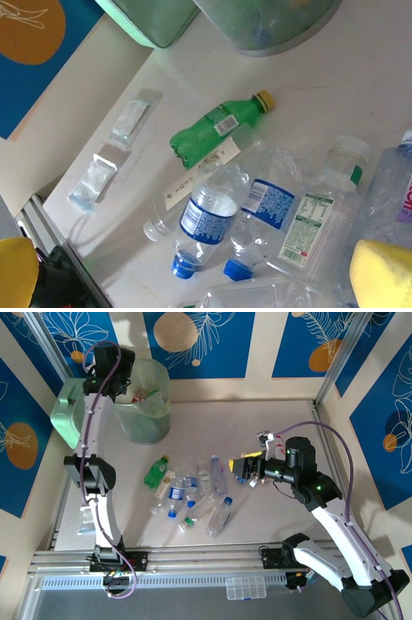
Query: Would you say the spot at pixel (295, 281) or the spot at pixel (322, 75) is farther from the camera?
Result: The spot at pixel (322, 75).
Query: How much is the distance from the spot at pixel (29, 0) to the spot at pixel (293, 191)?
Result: ~634 mm.
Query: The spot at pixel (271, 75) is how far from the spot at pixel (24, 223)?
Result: ~618 mm.
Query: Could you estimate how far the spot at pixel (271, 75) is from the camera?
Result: ~544 mm.
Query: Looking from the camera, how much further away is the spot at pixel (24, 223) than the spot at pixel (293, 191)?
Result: ~371 mm.
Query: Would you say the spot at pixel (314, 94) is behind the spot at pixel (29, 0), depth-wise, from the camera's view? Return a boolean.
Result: False
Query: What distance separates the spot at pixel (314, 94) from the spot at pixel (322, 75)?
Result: ~33 mm.
